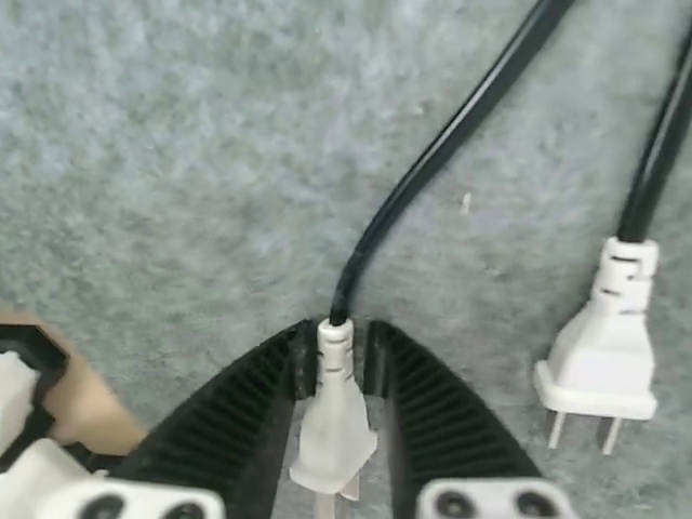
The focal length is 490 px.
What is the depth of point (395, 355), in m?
0.11
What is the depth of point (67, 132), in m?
0.11
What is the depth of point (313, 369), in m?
0.12
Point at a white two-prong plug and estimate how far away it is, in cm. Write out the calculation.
Position in the image: (332, 415)
Edge pixels: (304, 413), (370, 427)
Size in the image = √((370 − 304)² + (427 − 413)²) = 67 px
Real size ≈ 1.8 cm
Depth = focal length × real size ÷ size in the image = 490 × 1.8 ÷ 67 = 13.2 cm
